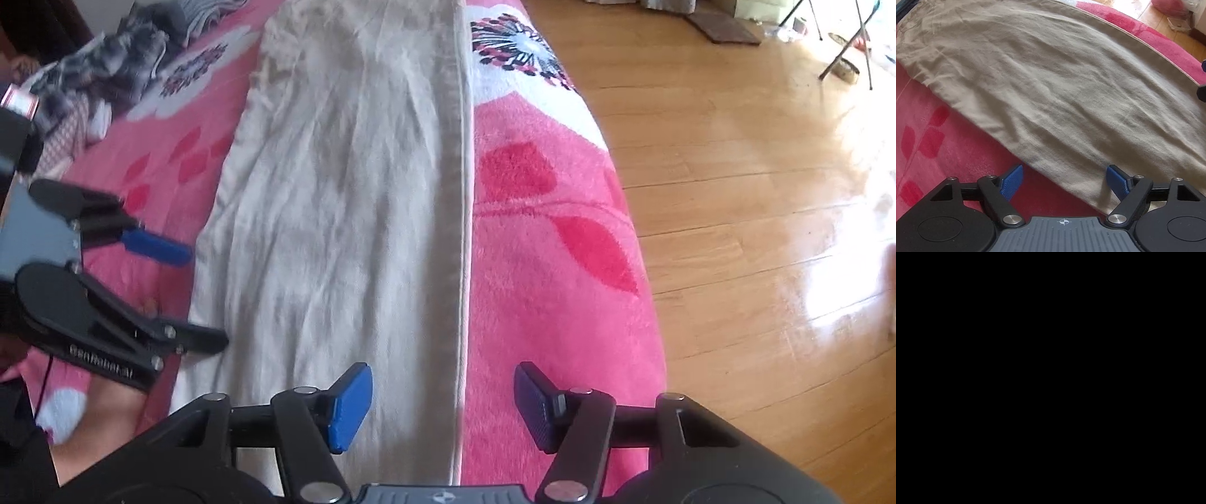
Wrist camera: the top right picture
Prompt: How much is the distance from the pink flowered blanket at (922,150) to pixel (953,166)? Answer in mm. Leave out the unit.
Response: 63

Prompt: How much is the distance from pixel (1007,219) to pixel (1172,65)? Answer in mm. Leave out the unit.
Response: 210

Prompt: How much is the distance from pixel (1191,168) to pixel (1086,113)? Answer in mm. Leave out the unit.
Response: 116

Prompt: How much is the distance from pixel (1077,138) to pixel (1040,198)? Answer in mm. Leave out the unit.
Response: 61

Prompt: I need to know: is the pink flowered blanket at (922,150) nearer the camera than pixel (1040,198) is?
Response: no

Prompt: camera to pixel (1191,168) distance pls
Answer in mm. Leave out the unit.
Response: 125

